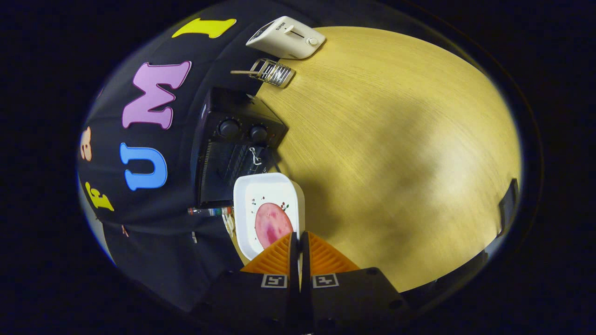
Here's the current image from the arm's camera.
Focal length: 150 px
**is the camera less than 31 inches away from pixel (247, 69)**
yes

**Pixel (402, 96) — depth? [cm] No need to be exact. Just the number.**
17

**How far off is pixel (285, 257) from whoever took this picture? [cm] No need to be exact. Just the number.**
10

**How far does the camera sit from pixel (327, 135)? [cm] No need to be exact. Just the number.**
27

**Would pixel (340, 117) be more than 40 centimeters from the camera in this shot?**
no

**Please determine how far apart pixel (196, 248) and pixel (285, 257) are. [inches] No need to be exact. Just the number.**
48

